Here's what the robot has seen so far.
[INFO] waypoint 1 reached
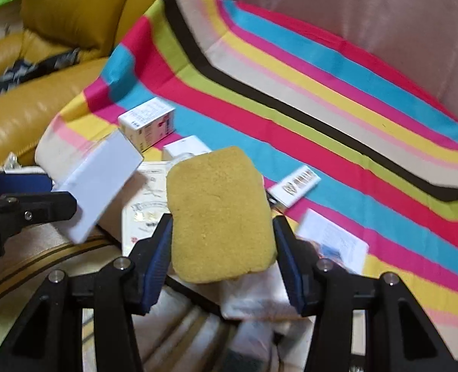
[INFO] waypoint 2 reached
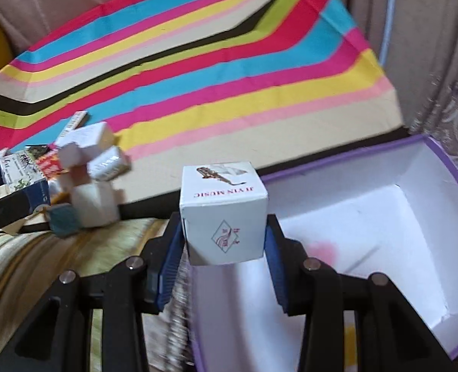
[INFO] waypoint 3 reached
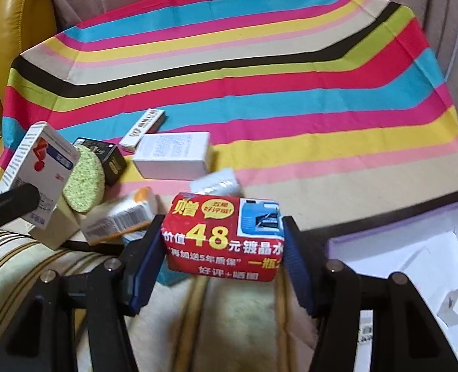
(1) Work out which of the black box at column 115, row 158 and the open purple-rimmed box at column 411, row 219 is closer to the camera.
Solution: The open purple-rimmed box is the nearer one.
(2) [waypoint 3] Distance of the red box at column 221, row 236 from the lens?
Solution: The depth is 9.9 cm.
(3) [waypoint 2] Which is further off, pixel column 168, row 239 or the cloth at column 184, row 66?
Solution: The cloth at column 184, row 66 is more distant.
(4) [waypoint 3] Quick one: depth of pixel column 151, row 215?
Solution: Its depth is about 19.5 cm.
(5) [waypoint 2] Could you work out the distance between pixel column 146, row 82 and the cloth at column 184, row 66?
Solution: It's about 7.5 cm.
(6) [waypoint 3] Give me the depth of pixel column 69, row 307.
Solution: 6.2 cm from the camera.
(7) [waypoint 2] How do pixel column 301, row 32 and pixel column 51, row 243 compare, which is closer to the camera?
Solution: Pixel column 51, row 243 is closest.
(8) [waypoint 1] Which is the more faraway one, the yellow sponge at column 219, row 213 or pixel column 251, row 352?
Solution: Pixel column 251, row 352 is the more distant one.
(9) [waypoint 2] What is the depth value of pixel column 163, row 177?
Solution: Pixel column 163, row 177 sits about 24.8 cm away.
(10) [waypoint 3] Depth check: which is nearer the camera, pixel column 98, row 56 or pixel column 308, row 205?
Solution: Pixel column 308, row 205 is closest.
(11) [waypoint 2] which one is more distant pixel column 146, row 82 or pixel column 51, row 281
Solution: The farther one is pixel column 146, row 82.
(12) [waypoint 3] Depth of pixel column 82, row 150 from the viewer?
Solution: I'd estimate 22.2 cm.
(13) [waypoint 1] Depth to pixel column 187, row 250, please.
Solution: Approximately 9.8 cm.
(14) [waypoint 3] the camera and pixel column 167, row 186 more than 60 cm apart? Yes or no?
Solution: no
